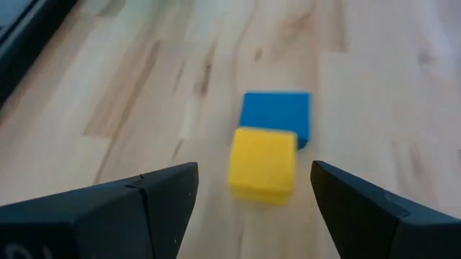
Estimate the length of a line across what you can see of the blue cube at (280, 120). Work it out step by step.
Actual size ≈ 3.8 cm
Edge pixels: (239, 120), (310, 120)
Size in the image = 310 − 239 = 71 px
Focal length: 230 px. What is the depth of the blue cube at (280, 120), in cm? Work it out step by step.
Distance from the camera = focal length × actual size ÷ size in the image = 230 × 3.8 ÷ 71 = 12.3 cm
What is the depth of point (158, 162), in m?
0.143
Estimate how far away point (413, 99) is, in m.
0.148
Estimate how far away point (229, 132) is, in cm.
14.8
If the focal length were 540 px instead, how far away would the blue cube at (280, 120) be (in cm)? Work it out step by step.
Distance from the camera = focal length × actual size ÷ size in the image = 540 × 3.8 ÷ 71 = 28.9 cm
